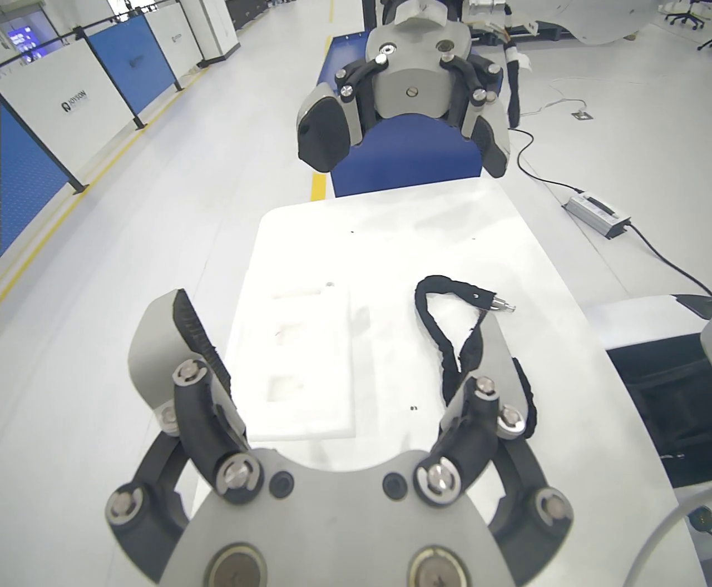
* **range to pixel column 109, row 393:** 116 centimetres
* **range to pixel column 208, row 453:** 7 centimetres
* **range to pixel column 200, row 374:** 8 centimetres
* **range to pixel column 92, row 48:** 265 centimetres
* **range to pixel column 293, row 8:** 540 centimetres
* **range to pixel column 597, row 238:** 122 centimetres
